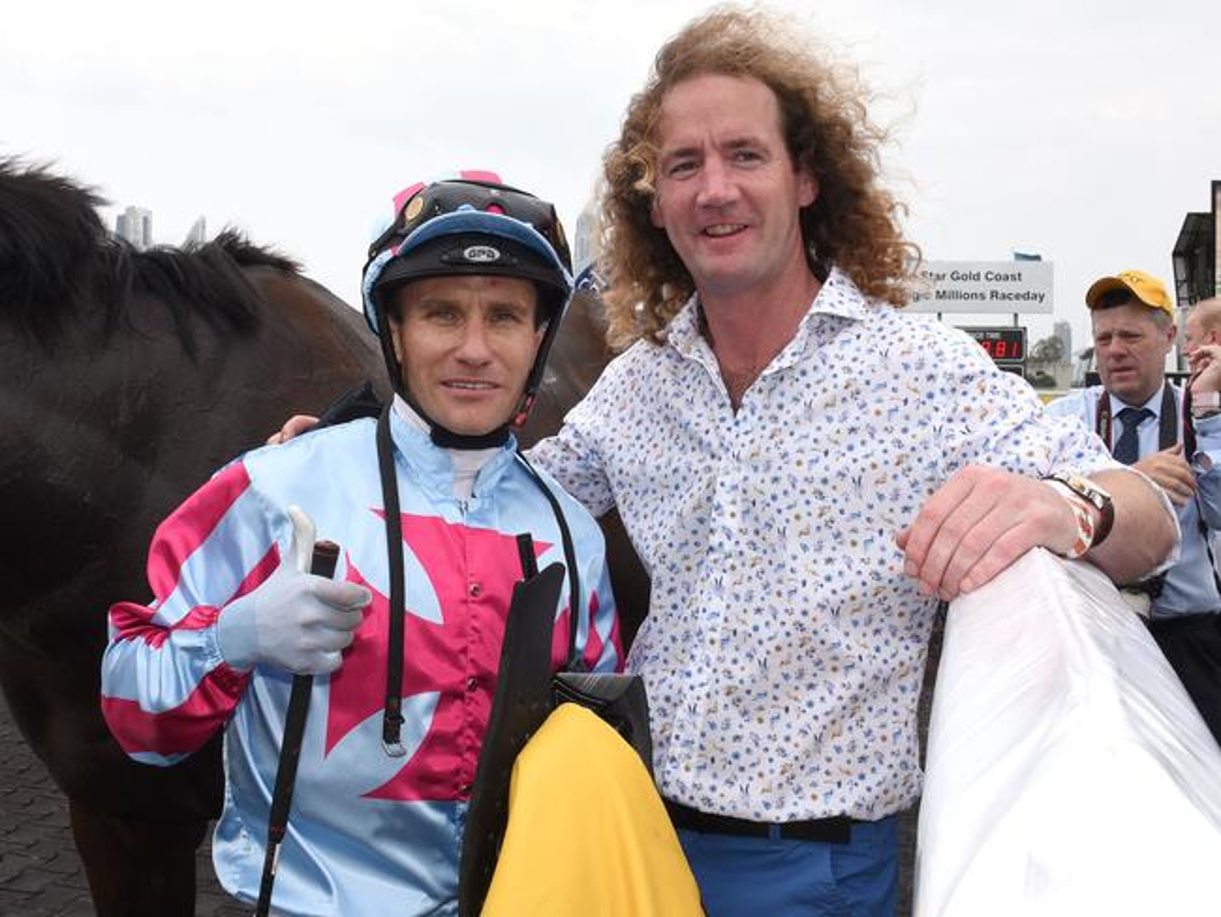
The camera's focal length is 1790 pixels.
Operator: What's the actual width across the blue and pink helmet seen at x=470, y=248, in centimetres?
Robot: 21.1 cm.
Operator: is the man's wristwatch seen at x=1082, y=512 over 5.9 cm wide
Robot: No.
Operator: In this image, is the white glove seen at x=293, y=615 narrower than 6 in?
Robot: Yes.
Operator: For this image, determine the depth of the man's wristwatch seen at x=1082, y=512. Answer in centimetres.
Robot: 164.5 cm.
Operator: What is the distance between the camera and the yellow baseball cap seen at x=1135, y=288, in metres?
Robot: 4.198 m.
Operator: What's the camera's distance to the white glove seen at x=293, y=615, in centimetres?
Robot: 164.0 cm.
